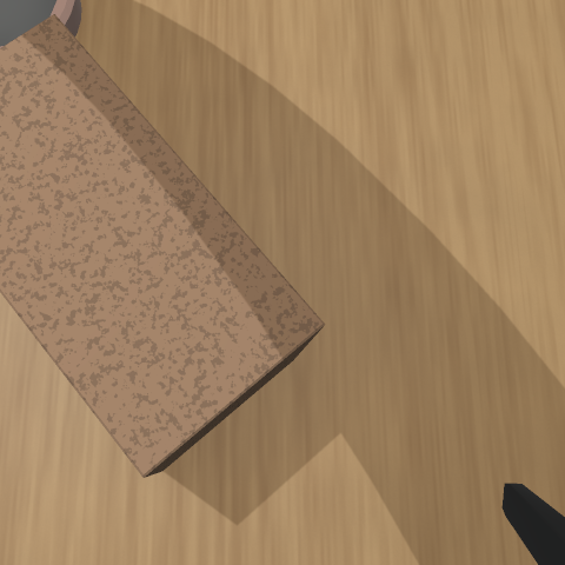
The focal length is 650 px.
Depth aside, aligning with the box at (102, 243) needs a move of 5.1 cm left and 3.9 cm up.
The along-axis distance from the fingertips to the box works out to 10.9 cm.
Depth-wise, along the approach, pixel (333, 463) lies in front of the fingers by 16.7 cm.
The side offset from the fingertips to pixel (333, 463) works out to 4.3 cm right.
